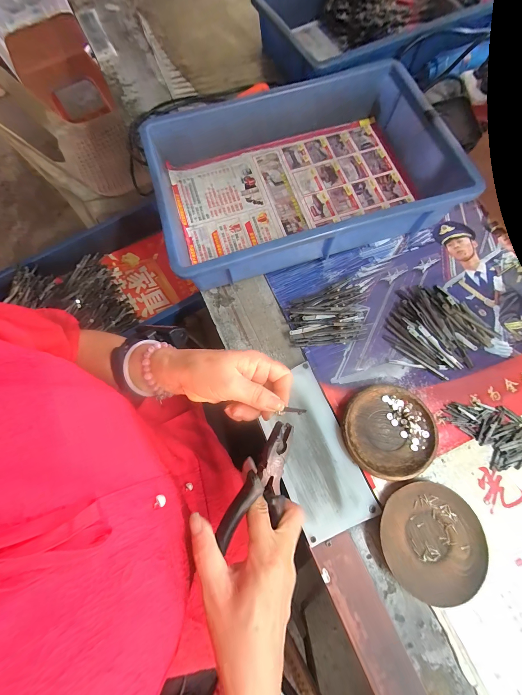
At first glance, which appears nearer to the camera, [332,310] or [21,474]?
[21,474]

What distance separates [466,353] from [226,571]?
386mm

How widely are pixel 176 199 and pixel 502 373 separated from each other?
57.3 centimetres

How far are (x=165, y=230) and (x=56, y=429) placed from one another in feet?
0.845

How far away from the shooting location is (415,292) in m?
0.384

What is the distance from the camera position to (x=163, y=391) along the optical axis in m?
0.282

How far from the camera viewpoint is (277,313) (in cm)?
38.7

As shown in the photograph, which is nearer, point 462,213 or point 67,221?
point 462,213

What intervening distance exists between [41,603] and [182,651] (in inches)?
12.41

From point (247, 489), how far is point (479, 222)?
532 millimetres

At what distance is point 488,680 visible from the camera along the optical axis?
10.24 inches

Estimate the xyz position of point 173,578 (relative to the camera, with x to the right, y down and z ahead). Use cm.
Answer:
(-6.8, 18.1, 19.8)

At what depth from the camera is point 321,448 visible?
32.1 centimetres

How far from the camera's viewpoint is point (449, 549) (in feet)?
0.957

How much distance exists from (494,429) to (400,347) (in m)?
0.149

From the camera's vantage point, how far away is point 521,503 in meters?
0.308

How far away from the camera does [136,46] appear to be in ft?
1.904

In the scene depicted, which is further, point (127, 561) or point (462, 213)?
point (462, 213)

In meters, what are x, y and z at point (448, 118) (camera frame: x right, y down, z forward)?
(0.339, -0.416, 0.461)

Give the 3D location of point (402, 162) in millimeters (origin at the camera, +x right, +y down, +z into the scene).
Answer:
(263, -344, 472)

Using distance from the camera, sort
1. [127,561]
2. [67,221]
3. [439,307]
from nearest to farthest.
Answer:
[127,561] < [439,307] < [67,221]

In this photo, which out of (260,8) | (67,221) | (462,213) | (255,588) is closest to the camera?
(255,588)

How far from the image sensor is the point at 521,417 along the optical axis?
0.335 meters
